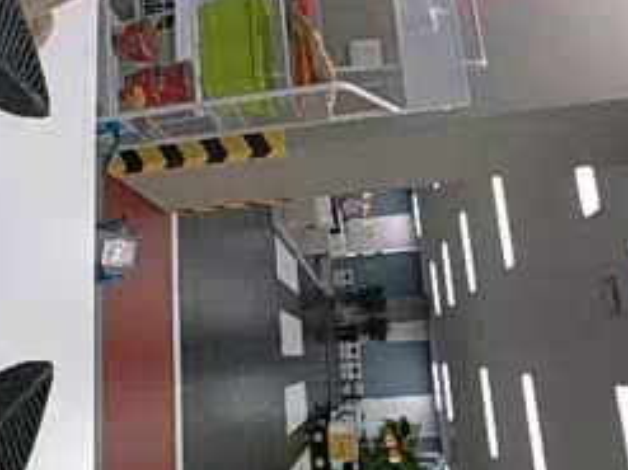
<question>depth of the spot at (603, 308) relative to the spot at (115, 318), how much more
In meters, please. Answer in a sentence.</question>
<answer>Depth-wise, the spot at (603, 308) exceeds the spot at (115, 318) by 1.65 metres.</answer>
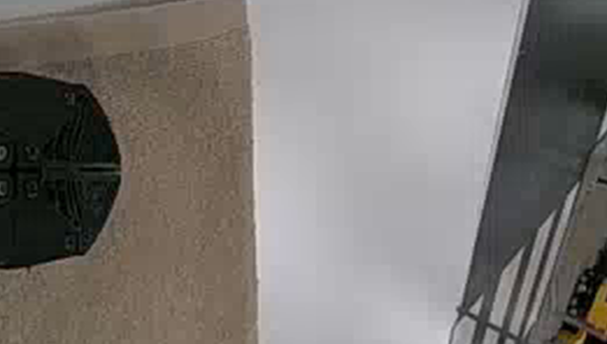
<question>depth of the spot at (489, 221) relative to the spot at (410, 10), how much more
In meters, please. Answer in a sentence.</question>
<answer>Depth-wise, the spot at (489, 221) exceeds the spot at (410, 10) by 3.38 metres.</answer>
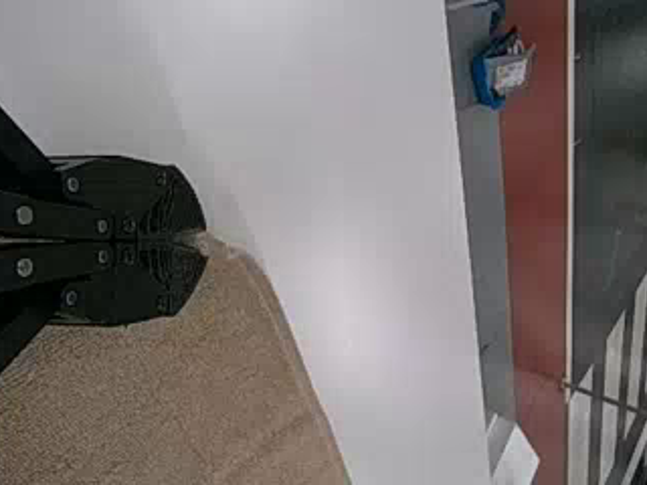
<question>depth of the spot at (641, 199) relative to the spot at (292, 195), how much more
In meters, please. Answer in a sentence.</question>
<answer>Depth-wise, the spot at (641, 199) exceeds the spot at (292, 195) by 3.75 metres.</answer>
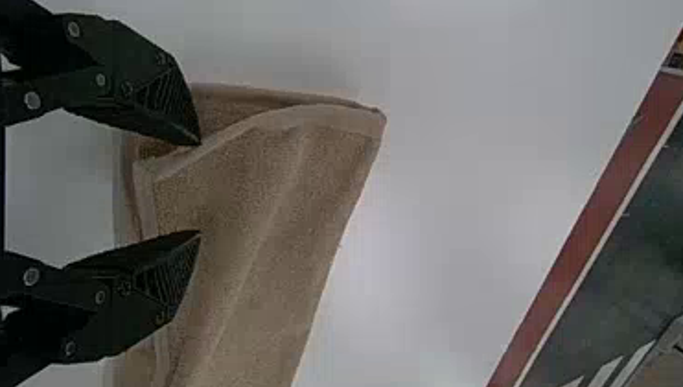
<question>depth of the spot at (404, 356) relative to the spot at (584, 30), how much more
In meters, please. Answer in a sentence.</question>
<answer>Depth-wise, the spot at (404, 356) exceeds the spot at (584, 30) by 0.14 metres.</answer>
